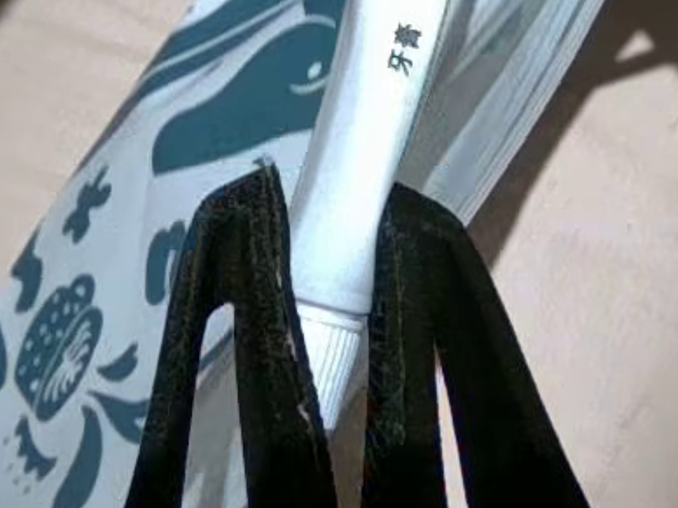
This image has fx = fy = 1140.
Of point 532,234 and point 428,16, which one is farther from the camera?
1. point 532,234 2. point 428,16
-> 1
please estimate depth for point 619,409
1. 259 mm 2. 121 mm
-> 1
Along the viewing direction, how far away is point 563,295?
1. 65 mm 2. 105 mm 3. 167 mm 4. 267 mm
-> 4
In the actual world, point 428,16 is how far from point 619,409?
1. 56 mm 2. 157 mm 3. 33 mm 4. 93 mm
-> 2
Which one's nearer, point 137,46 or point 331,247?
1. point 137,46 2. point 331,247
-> 2
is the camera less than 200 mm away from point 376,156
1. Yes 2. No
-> 1
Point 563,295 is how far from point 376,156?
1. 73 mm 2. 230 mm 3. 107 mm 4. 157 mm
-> 4
